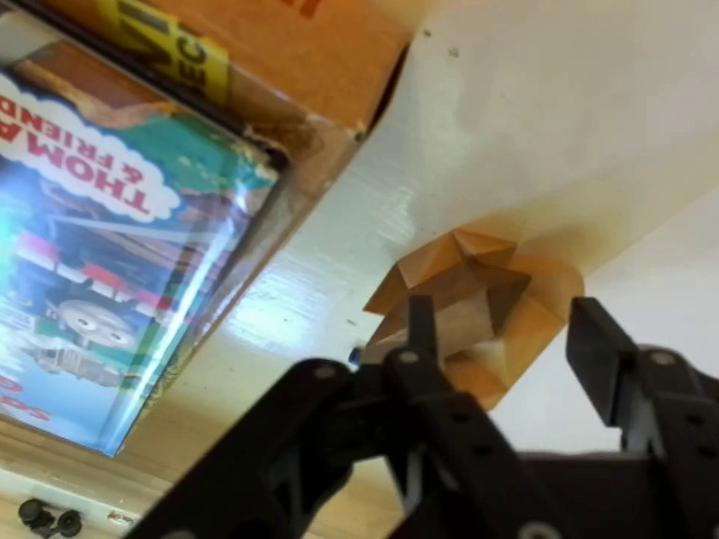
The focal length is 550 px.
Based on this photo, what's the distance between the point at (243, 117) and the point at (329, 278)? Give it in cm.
~13.1 centimetres
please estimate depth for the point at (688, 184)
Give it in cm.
~17.0 centimetres
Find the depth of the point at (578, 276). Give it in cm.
~20.9 centimetres
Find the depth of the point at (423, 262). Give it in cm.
~21.4 centimetres
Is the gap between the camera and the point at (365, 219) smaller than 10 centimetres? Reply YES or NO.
NO
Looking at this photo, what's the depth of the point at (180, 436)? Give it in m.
~0.419 metres
